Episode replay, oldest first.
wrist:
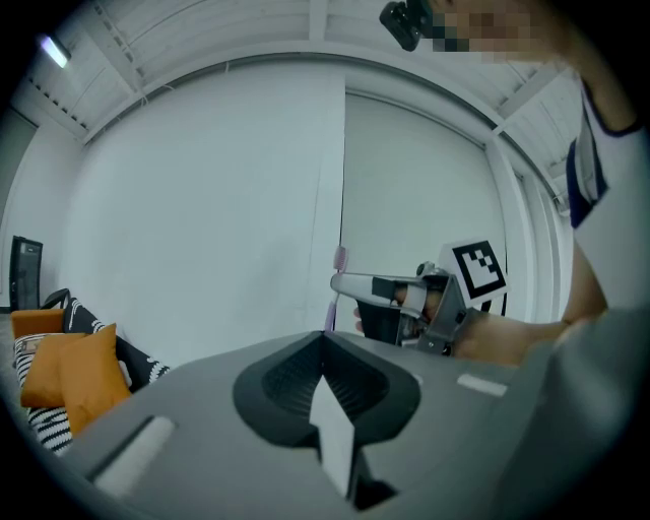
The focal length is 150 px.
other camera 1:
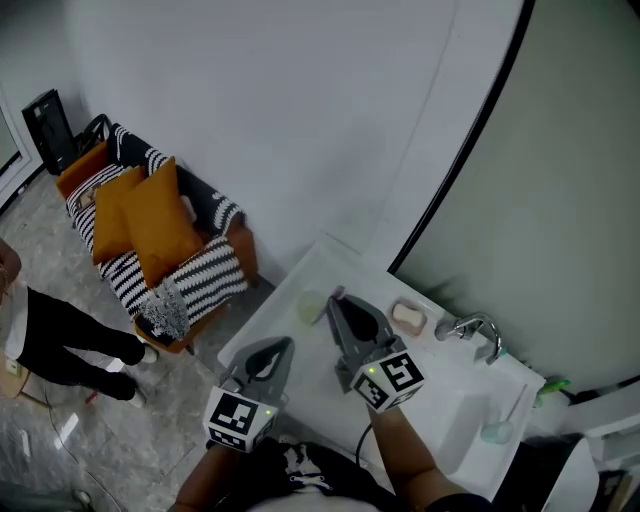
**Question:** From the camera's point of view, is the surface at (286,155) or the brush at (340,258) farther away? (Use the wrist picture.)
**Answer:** surface at (286,155)

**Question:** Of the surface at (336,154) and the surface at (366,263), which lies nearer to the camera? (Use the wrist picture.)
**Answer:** surface at (336,154)

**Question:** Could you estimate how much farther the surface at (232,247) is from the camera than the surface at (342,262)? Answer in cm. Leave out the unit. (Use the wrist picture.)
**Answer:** 30.0

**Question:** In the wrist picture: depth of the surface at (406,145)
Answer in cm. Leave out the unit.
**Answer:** 82.9

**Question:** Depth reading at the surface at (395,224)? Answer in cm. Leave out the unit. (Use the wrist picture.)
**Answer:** 74.3

